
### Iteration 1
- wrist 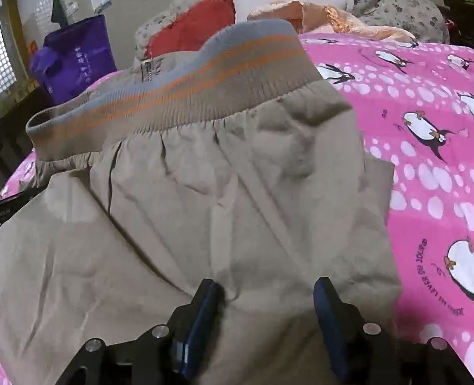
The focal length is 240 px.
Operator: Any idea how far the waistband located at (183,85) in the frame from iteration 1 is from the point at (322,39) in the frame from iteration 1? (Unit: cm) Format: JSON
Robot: {"value_cm": 27.0}

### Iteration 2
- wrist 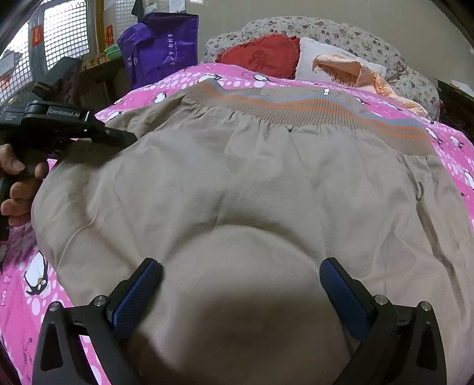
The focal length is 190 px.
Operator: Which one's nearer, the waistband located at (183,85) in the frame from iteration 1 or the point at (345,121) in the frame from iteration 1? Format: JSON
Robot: {"value": "point at (345,121) in the frame from iteration 1"}
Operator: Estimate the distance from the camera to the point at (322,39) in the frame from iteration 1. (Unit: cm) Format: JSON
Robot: {"value_cm": 30.5}
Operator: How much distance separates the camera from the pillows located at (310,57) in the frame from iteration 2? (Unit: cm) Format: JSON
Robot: {"value_cm": 59.3}
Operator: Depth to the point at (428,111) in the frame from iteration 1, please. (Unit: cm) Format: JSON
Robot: {"value_cm": 16.5}
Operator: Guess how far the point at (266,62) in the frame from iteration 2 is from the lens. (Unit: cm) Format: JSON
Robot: {"value_cm": 68.6}
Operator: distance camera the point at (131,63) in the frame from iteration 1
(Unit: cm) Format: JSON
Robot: {"value_cm": 103.2}
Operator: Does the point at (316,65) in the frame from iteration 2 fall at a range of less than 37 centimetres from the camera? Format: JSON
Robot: {"value": false}
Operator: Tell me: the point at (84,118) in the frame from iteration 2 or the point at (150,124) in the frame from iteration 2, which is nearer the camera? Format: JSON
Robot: {"value": "point at (84,118) in the frame from iteration 2"}
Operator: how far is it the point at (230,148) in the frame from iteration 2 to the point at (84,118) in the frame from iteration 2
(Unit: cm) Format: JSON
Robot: {"value_cm": 13.6}
